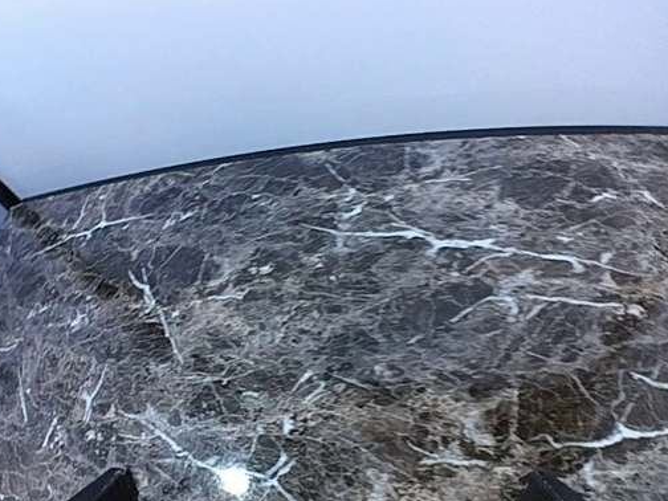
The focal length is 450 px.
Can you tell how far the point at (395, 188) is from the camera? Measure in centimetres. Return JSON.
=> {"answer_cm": 46.9}
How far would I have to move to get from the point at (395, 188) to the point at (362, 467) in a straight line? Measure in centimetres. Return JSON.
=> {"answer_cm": 27.7}
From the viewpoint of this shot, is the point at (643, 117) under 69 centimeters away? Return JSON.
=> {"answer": true}
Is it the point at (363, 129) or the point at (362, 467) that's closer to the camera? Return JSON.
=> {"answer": "point at (362, 467)"}
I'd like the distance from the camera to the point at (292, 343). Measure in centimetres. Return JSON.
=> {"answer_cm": 39.6}
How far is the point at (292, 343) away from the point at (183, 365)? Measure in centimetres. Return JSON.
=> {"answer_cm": 11.5}
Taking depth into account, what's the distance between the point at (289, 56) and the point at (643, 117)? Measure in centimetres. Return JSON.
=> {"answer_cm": 41.3}
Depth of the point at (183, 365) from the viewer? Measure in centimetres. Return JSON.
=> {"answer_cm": 41.6}
